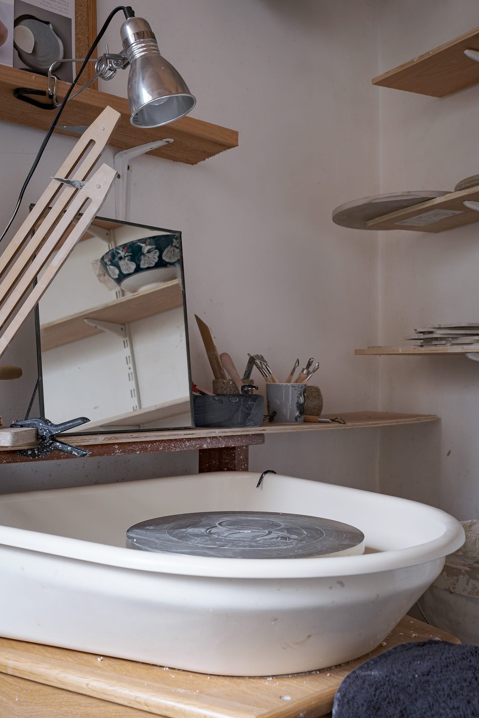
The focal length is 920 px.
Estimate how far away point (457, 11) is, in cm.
217.5
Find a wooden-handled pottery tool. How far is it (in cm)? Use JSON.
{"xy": [210, 349], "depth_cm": 185.5}
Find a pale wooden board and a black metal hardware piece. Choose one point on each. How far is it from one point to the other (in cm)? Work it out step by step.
Pale wooden board: pixel (264, 428), depth ≈ 174.0 cm
Black metal hardware piece: pixel (50, 436), depth ≈ 132.5 cm
Gap across the image ≈ 31.9 cm
Depth gap = 174.0 - 132.5 = 41.5 cm
Total distance = √(gap across the image² + depth gap²) = √(31.9² + 41.5²) = 52.3 cm
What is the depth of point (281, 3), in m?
2.141
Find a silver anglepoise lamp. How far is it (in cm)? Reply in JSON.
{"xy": [143, 78], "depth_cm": 135.8}
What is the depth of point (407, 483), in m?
2.255
